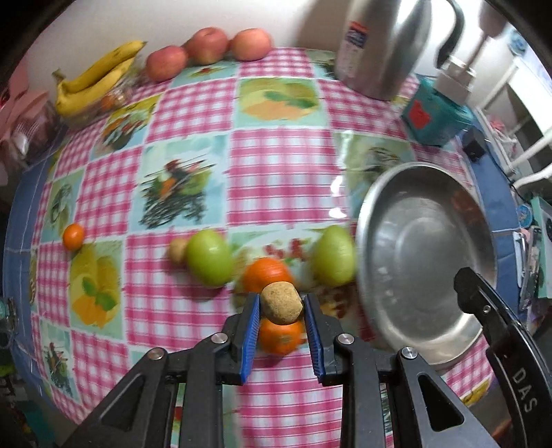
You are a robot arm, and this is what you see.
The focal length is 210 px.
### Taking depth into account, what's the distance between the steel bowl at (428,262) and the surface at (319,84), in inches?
11.5

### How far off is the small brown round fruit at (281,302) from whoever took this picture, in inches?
4.2

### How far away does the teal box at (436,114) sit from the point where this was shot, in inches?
7.1

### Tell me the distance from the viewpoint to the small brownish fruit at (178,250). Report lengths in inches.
6.9

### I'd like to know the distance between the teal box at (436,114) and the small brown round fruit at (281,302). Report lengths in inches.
11.7

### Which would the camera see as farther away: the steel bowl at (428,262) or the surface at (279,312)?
steel bowl at (428,262)

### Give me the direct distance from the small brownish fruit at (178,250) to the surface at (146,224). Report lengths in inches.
2.7

